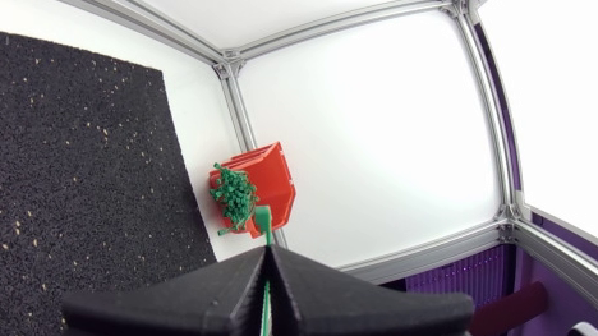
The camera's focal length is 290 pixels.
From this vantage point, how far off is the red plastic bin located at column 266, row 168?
Roughly 717 mm
